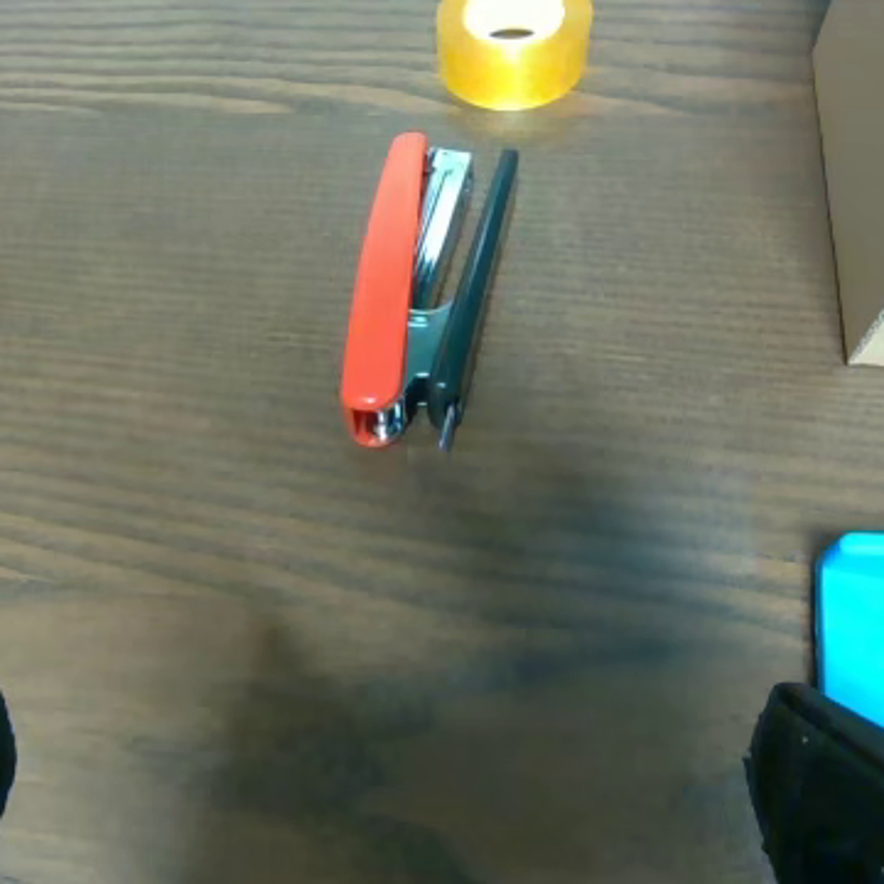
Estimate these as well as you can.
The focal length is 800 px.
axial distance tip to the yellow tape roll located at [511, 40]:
215mm.
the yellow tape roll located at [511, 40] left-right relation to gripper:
Right.
